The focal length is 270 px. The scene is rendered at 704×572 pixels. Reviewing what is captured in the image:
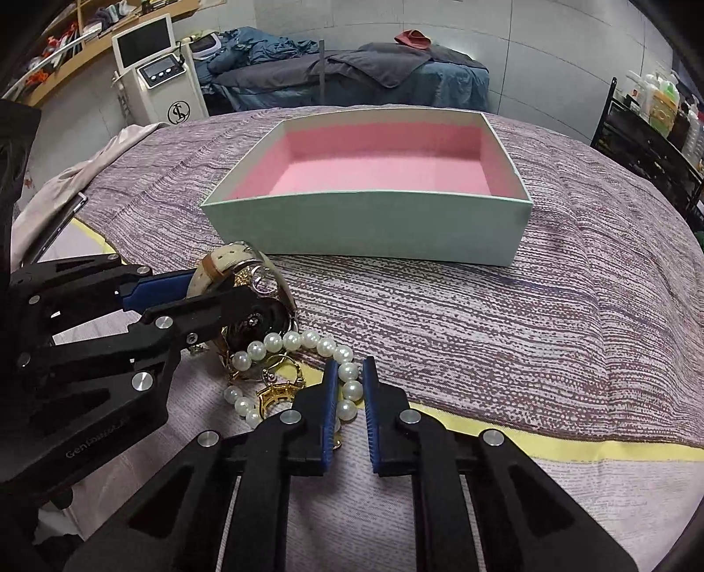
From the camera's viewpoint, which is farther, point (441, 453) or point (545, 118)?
point (545, 118)

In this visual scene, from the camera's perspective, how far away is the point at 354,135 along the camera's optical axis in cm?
23.2

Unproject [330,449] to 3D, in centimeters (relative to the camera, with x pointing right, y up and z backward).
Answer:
(-0.6, -4.6, -7.1)

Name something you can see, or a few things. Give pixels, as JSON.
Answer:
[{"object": "pearl bracelet", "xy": [304, 341]}]

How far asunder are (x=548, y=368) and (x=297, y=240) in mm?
161

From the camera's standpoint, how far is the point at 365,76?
0.60m

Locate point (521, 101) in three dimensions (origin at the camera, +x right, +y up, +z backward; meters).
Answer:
(0.759, 0.873, -0.786)

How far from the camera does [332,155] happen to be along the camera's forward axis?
252 millimetres

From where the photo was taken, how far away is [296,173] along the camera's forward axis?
24.5 cm

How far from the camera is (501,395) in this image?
0.10 meters

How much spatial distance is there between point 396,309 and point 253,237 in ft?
0.34

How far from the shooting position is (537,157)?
0.21m

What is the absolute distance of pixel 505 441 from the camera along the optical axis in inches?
2.45

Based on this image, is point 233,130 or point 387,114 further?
point 233,130

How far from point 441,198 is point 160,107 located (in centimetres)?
151.7

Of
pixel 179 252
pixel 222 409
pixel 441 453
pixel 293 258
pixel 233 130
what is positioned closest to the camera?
pixel 441 453

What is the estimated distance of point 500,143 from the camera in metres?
0.14

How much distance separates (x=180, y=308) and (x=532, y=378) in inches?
6.21
